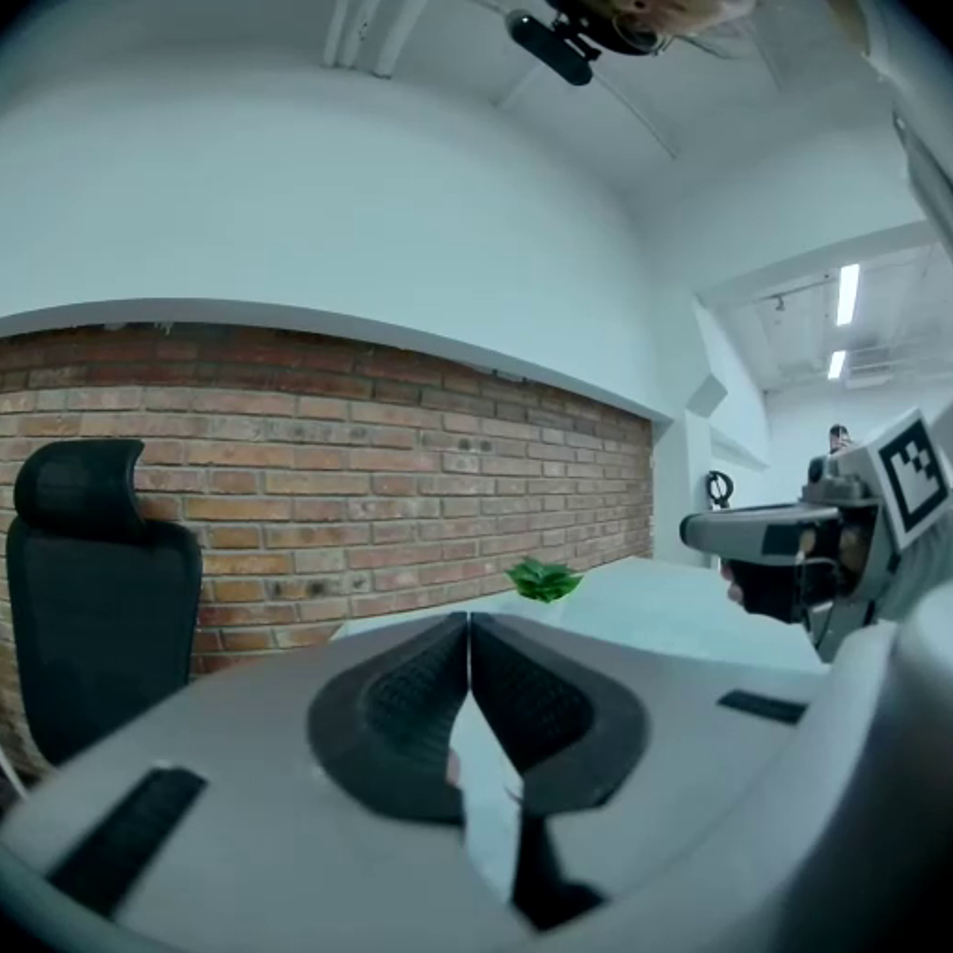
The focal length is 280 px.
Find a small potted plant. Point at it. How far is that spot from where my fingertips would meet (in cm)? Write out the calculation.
Where the fingertips would meet: pixel (493, 604), depth ~ 11.0 cm
Small potted plant: pixel (540, 583), depth ~ 54.2 cm
Ahead = object depth - fingertip depth = 54.2 - 11.0 = 43.2 cm
Right of the fingertips ~ 12.7 cm
Down from the fingertips ~ 16.7 cm
Straight-line distance = sqrt(ahead**2 + right**2 + down**2) = sqrt(43.2**2 + 12.7**2 + 16.7**2) = 48.0 cm
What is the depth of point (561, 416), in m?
0.99
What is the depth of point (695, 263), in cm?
112.8
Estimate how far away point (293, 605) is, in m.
0.53
